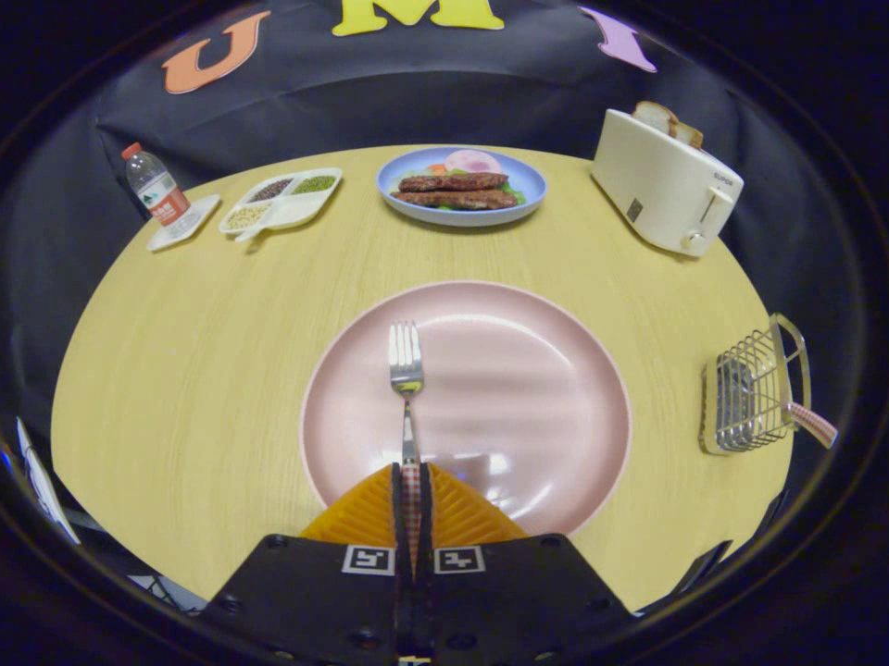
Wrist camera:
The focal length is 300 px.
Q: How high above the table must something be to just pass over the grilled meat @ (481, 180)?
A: It reaches 48 mm.
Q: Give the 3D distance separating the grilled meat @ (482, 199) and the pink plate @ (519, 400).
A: It comes to 222 mm.
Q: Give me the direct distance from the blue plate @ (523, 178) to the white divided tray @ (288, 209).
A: Around 312 mm, point to point.
